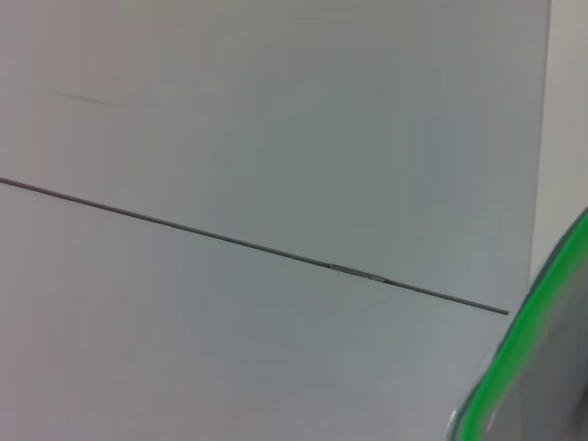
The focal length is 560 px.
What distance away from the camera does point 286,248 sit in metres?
0.442

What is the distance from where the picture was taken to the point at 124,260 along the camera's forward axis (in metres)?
0.434

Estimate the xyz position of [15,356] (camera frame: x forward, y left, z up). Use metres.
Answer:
(0.411, 0.198, -0.098)

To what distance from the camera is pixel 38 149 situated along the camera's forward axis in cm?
45.1

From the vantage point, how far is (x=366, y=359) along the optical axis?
0.423m

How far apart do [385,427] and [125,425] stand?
186mm

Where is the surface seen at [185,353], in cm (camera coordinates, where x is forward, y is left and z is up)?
(41.8, 7.6, -9.7)

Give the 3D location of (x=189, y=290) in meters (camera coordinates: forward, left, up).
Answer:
(0.430, 0.075, -0.052)

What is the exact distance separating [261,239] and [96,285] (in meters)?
0.130

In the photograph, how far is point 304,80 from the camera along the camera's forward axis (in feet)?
1.568

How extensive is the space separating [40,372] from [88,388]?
0.120 feet

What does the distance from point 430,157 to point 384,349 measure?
6.41 inches

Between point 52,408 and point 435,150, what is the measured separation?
355 millimetres

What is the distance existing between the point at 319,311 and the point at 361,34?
245 mm

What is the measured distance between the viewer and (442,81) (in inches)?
19.11

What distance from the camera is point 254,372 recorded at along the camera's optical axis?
1.365ft

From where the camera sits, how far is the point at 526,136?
1.567 feet

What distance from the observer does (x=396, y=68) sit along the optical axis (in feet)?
1.594
